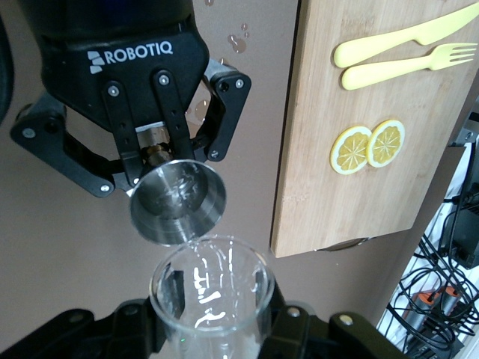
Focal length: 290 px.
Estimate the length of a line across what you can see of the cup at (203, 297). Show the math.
Actual span ≈ 5.2 cm
Edge pixels: (150, 297), (271, 297)
Span in the image = 271 - 150 = 121 px
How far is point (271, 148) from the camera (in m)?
0.316
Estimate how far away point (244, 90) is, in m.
0.162
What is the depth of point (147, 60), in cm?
12.9
